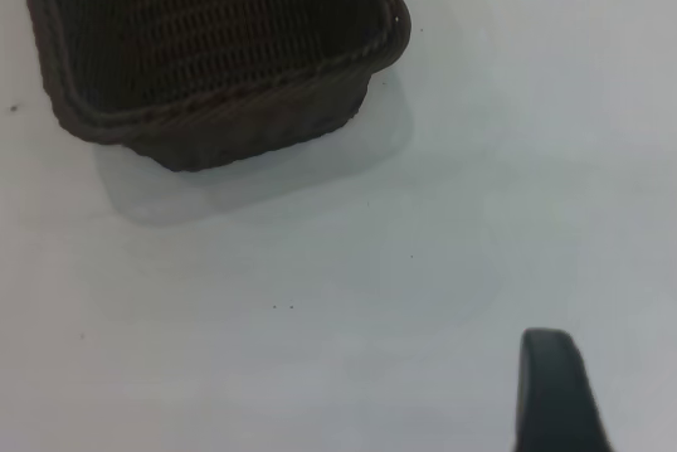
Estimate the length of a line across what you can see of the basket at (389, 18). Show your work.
Real span ≈ 19.7 cm
Edges: (33, 28), (410, 28)
Span in pixels = 410 − 33 = 377 px
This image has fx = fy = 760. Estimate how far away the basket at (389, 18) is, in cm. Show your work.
Depth = focal length × real span ÷ span in pixels = 760 × 19.7 ÷ 377 = 39.7 cm
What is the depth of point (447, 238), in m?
0.484
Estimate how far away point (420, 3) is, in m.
0.587
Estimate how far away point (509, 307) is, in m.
0.462
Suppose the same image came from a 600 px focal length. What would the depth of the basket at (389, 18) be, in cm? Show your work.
Depth = focal length × real span ÷ span in pixels = 600 × 19.7 ÷ 377 = 31.4 cm
